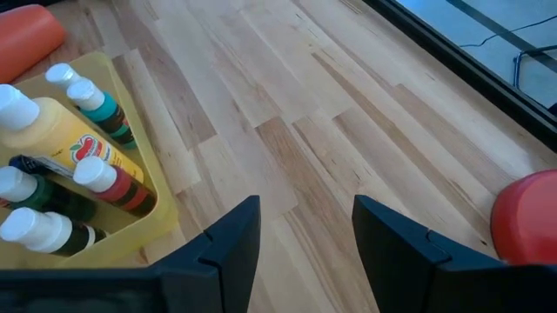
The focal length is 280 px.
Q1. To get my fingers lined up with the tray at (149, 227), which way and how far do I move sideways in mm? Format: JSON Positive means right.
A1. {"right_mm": -142}

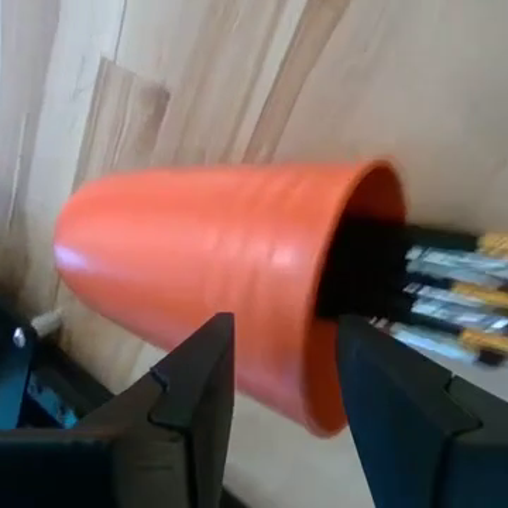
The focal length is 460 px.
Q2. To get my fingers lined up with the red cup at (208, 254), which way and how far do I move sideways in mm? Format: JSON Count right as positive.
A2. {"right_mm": -19}

